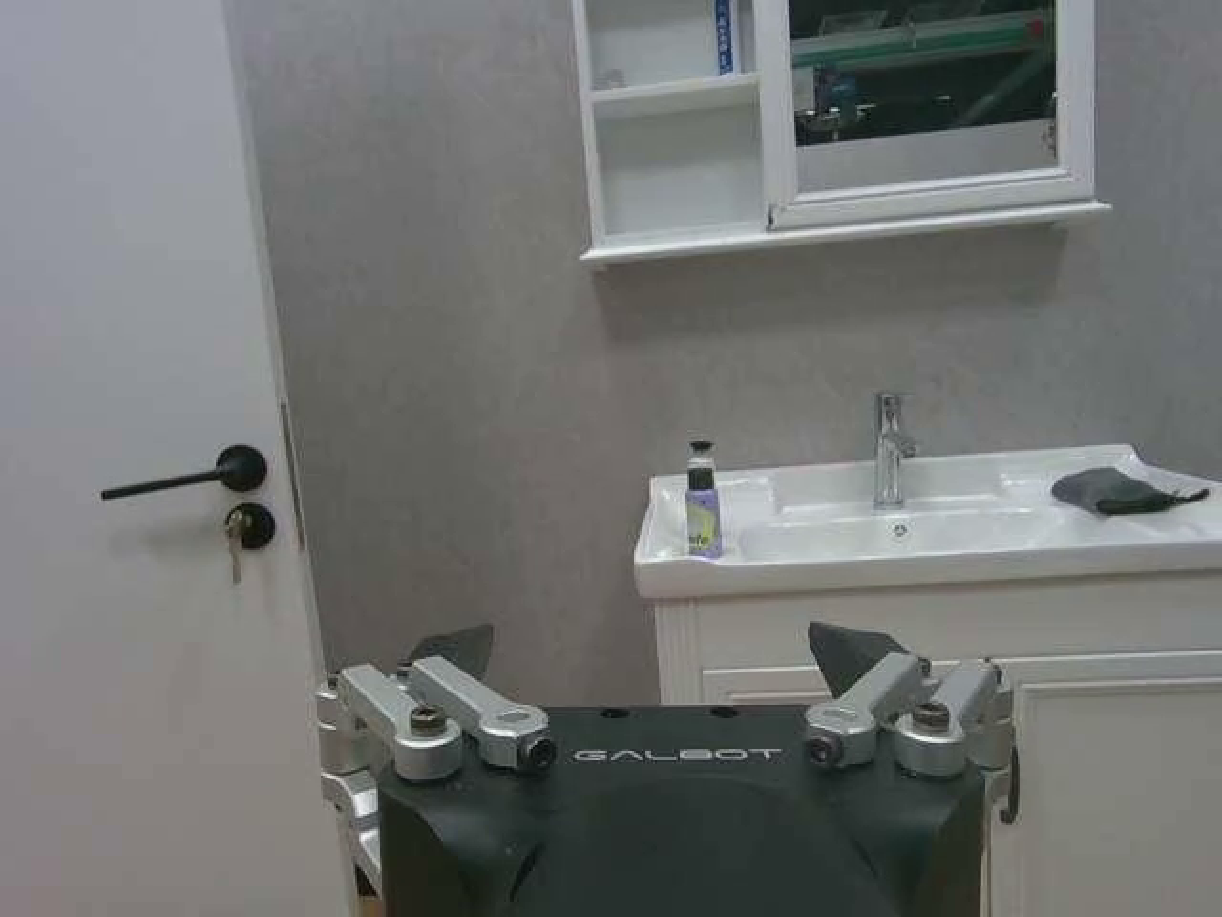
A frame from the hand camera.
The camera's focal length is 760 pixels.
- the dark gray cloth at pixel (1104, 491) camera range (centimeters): 108.8
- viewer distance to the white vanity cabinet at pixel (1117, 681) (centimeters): 87.3
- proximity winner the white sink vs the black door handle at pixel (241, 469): black door handle
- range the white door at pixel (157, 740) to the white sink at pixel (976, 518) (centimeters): 115.5
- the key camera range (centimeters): 83.1
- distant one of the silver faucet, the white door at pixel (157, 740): silver faucet
